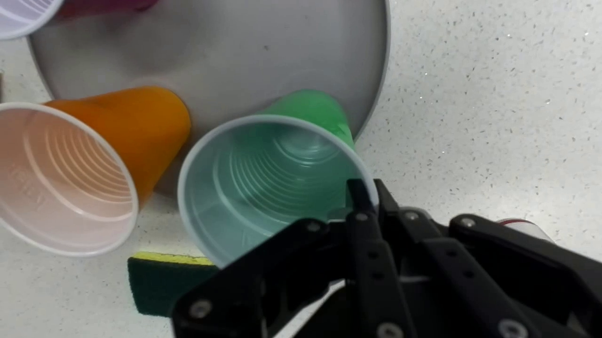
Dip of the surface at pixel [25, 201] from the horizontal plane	73 deg
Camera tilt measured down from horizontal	67 deg
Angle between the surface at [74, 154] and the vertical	37 deg
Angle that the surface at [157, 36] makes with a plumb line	89 deg
